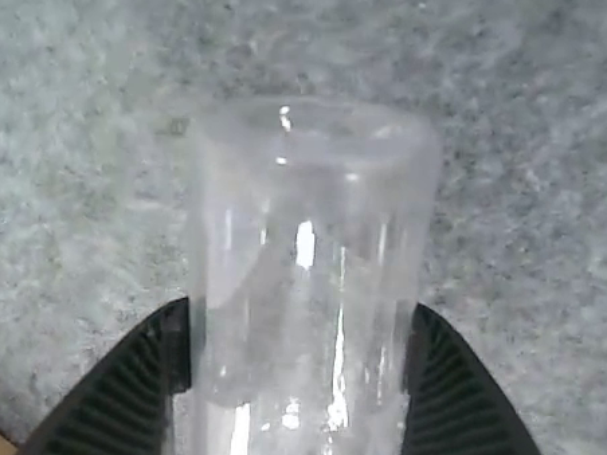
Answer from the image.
Please identify which of the surface at (544, 447) and the surface at (105, 297) is nearest the camera.
A: the surface at (544, 447)
B: the surface at (105, 297)
-> A
Please identify which of the surface at (543, 235) and the surface at (157, 44) is nearest the camera.
A: the surface at (543, 235)
B: the surface at (157, 44)
-> A
Please identify which of the surface at (156, 345) and the surface at (263, 114) is nearest the camera.
A: the surface at (263, 114)
B: the surface at (156, 345)
-> B
I want to know how far the surface at (36, 19) is from the camera.
A: 179 mm
B: 351 mm
C: 687 mm
-> A
What's the as-the-crow-flies distance from the surface at (544, 447) to the surface at (543, 235)?
A: 94 mm
B: 57 mm
-> B
Report the point-to-point distance between the surface at (156, 345) and the surface at (36, 19).
A: 115 mm
B: 55 mm
C: 243 mm
-> A
